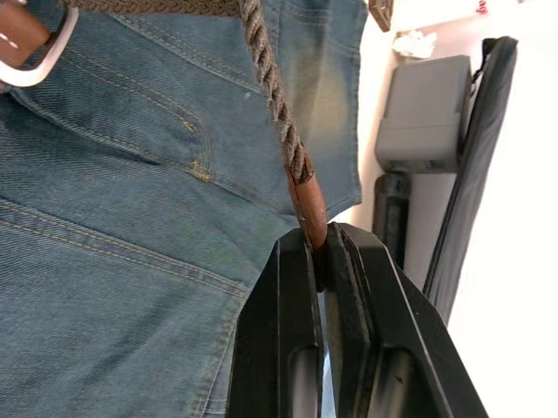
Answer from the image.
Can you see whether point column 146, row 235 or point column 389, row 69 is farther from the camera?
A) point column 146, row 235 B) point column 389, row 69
B
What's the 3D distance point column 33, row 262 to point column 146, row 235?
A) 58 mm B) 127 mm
A
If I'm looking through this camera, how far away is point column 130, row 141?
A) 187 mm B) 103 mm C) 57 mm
A
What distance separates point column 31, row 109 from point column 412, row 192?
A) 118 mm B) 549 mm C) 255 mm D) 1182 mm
B
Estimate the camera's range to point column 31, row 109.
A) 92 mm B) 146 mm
B
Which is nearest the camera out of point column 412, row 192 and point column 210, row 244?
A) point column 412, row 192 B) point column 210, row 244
B
